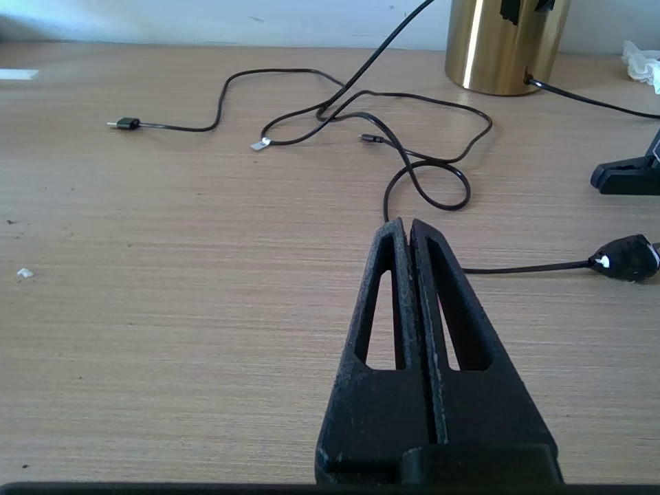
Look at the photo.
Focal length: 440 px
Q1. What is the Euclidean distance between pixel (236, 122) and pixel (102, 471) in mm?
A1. 323

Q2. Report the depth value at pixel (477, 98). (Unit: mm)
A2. 461

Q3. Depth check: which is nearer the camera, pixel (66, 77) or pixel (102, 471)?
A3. pixel (102, 471)

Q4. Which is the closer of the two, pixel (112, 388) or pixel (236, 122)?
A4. pixel (112, 388)

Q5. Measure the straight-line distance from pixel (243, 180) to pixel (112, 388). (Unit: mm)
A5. 192

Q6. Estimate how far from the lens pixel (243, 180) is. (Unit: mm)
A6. 386

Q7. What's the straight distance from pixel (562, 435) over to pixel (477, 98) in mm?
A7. 354

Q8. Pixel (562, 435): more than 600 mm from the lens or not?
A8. No.

